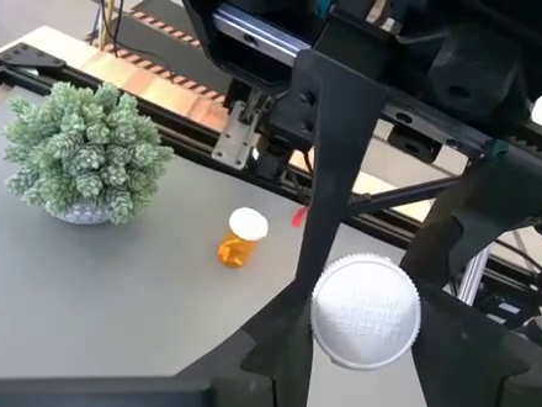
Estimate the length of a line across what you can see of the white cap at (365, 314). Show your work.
Physical size ≈ 2.7 cm
Endpoints: (365, 253), (365, 370)
Size in the image = 370 − 253 = 117 px
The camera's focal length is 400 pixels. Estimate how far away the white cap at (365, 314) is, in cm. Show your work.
Distance from the camera = focal length × physical size ÷ size in the image = 400 × 2.7 ÷ 117 = 9.2 cm
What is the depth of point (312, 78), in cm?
11.6
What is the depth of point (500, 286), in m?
0.741
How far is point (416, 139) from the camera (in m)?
0.153
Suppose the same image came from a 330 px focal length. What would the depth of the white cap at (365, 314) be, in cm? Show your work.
Distance from the camera = focal length × physical size ÷ size in the image = 330 × 2.7 ÷ 117 = 7.6 cm
